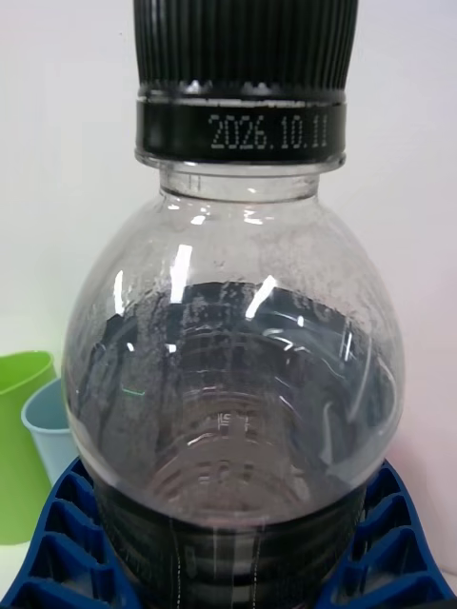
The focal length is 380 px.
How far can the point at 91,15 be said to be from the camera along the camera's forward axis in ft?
1.304

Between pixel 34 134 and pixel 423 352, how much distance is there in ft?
1.732

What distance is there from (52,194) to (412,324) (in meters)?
0.468

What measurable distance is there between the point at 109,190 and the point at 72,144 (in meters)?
0.077

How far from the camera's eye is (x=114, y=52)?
39.7cm

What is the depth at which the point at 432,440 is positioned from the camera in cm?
34.8

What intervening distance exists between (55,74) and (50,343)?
1.282 feet

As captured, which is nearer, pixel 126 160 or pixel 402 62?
pixel 402 62

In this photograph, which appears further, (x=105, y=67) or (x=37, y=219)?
(x=37, y=219)

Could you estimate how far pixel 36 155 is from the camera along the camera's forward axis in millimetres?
498

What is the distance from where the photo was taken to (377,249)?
32.2 centimetres

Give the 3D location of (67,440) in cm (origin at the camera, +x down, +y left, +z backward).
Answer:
(13.0, 15.4, -36.5)

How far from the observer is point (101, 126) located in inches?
17.02

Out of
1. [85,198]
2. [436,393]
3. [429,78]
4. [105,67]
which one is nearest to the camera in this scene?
[429,78]

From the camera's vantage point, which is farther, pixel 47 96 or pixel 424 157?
pixel 47 96

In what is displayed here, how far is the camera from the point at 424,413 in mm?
344

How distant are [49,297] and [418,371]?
0.514 metres

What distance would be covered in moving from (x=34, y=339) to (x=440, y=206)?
2.039ft

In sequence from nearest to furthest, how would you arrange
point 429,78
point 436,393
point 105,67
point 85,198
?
point 429,78, point 436,393, point 105,67, point 85,198

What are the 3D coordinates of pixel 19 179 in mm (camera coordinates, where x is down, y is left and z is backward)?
(-184, 294, -531)

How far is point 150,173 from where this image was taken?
41.8 centimetres

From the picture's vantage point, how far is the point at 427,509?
0.373 meters

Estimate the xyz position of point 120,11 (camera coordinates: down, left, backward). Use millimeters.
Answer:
(-305, 107, -381)
